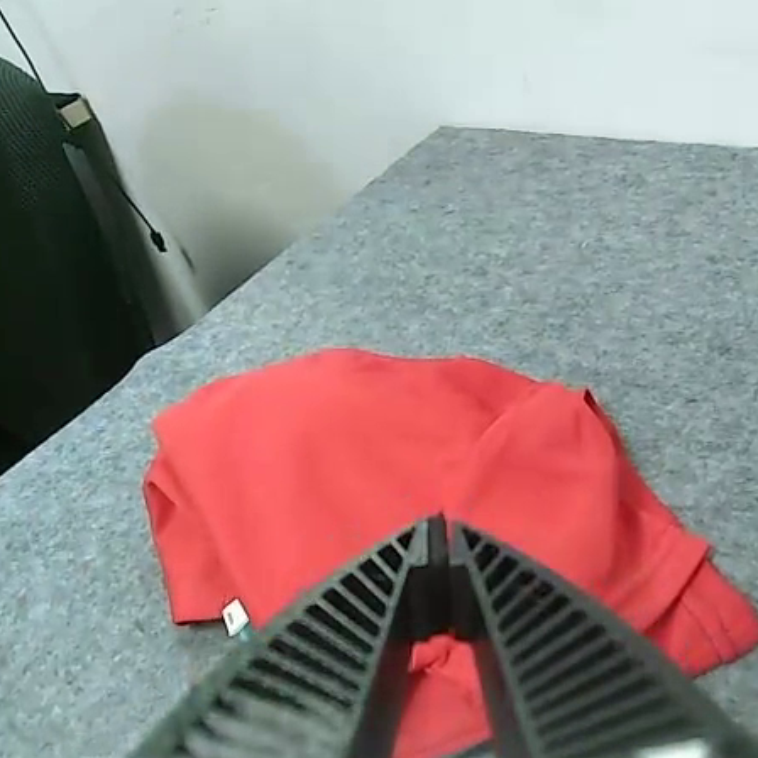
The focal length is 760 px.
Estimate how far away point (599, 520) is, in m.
0.270
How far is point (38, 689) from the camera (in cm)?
30.7
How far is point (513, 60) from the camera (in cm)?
55.3
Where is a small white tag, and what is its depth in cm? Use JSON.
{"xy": [234, 616], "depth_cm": 28.7}
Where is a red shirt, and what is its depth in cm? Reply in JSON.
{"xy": [290, 464], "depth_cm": 29.3}
